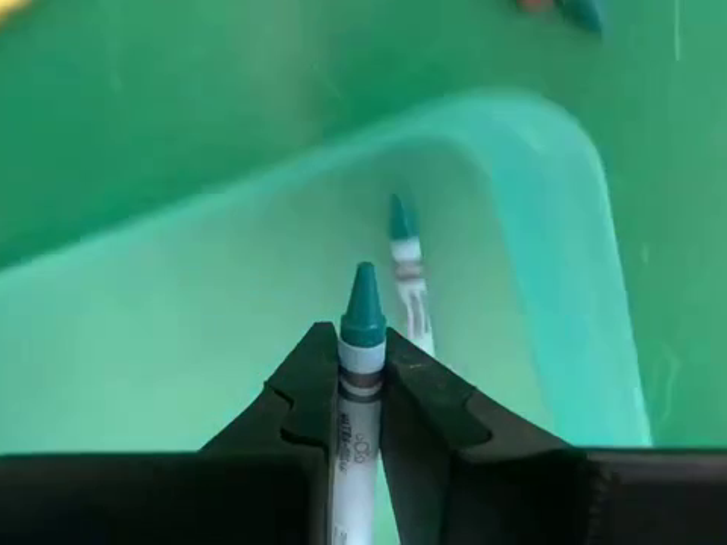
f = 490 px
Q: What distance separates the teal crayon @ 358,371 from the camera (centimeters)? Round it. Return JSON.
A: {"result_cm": 9}
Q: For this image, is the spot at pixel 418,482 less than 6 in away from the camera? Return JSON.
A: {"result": true}
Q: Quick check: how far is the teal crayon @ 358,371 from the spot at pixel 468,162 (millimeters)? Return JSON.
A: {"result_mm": 80}
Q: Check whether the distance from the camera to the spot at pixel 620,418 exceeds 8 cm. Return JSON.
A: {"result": true}
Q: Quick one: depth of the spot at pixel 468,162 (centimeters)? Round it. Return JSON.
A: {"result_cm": 14}
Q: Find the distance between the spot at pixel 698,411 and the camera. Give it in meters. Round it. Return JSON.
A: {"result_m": 0.17}
